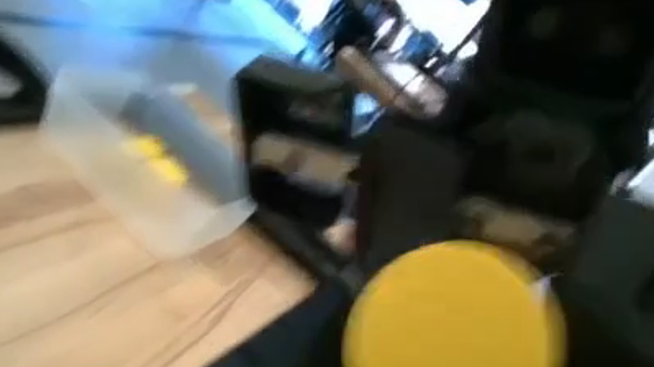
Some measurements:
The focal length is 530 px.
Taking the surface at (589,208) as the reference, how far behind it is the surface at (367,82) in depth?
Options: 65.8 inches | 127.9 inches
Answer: 65.8 inches
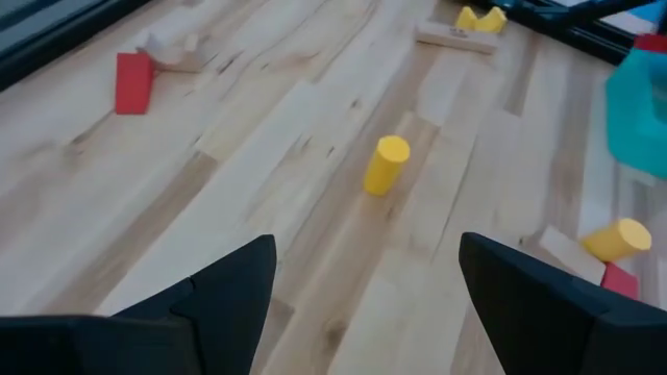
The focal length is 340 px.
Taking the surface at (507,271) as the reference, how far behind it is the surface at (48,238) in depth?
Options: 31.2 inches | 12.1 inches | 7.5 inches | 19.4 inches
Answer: 7.5 inches
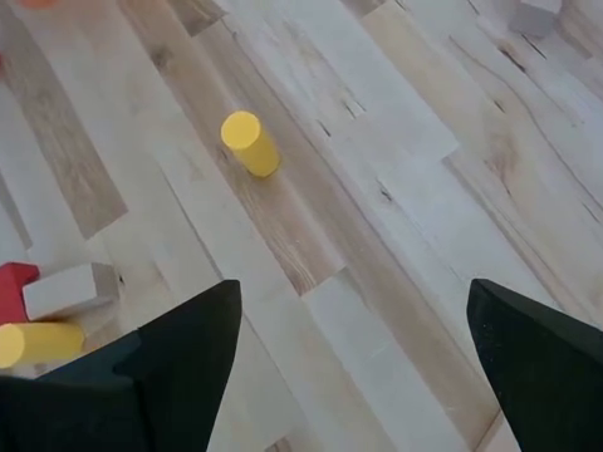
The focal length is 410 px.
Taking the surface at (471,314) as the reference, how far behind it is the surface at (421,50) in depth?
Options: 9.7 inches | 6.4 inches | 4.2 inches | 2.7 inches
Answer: 9.7 inches
